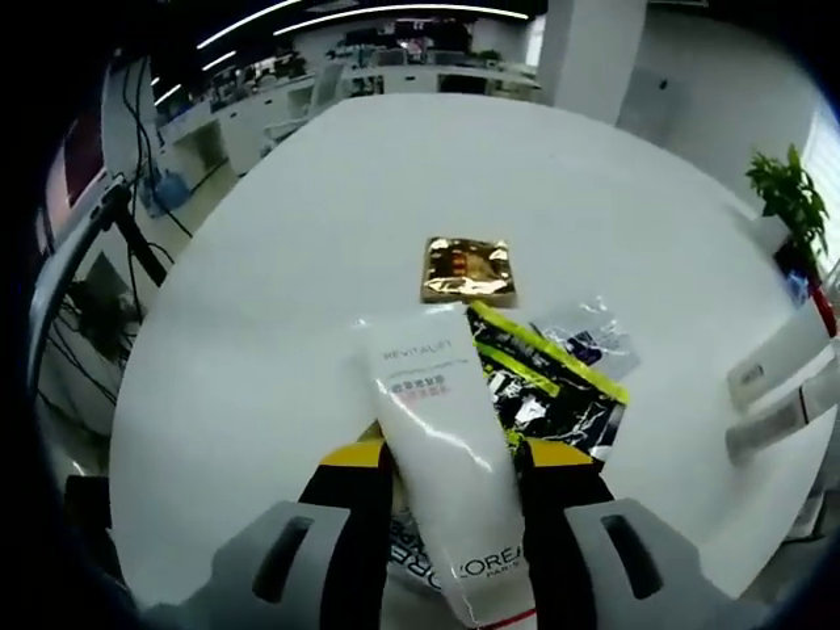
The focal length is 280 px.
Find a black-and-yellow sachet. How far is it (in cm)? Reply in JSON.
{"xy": [551, 394], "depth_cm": 14.4}
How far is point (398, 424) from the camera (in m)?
0.106
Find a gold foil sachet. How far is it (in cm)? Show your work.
Pixel: (467, 268)
Edge pixels: (424, 269), (511, 274)
Apparent span = √((511 − 424)² + (274 − 269)²) = 87 px
True span ≈ 6.3 cm
Distance = focal length × true span ÷ apparent span = 280 × 6.3 ÷ 87 = 20.3 cm
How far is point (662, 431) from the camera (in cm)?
13.3
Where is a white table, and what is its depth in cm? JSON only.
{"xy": [263, 328], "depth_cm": 16.0}
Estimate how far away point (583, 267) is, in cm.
21.0
